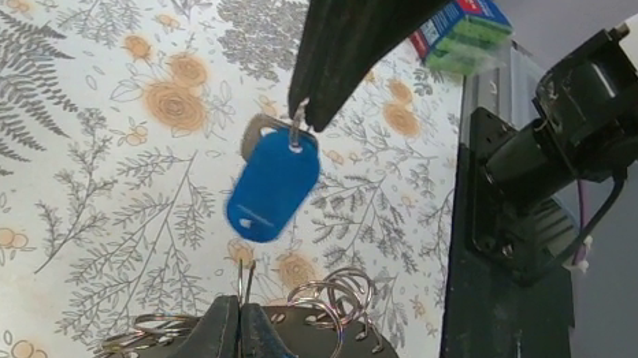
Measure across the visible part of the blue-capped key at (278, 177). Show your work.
True span: about 2.1 cm
Opposite edges: (244, 169), (313, 186)
Apparent span = sqrt((313 - 244)^2 + (186 - 169)^2) = 71 px
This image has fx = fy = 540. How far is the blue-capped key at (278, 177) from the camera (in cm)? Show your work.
Depth = focal length * true span / apparent span = 540 * 2.1 / 71 = 16.0 cm
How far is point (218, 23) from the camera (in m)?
0.435
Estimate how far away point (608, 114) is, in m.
0.373
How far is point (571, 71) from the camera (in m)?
0.398
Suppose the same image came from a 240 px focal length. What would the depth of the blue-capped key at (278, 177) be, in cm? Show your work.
Depth = focal length * true span / apparent span = 240 * 2.1 / 71 = 7.1 cm
